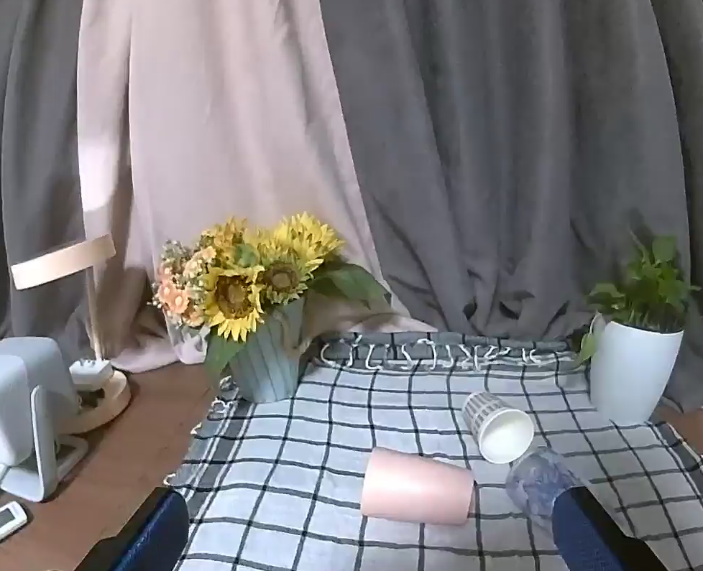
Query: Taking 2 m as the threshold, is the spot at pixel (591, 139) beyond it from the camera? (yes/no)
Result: No
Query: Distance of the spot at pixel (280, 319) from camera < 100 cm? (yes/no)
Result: Yes
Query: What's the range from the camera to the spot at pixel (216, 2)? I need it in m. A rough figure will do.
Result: I'd say 0.61 m.
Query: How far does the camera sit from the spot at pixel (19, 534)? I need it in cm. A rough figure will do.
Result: Roughly 36 cm.
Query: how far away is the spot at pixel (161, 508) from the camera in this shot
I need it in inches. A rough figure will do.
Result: Maybe 3 in.
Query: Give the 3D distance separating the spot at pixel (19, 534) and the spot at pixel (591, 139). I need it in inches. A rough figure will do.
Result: I get 39 in.
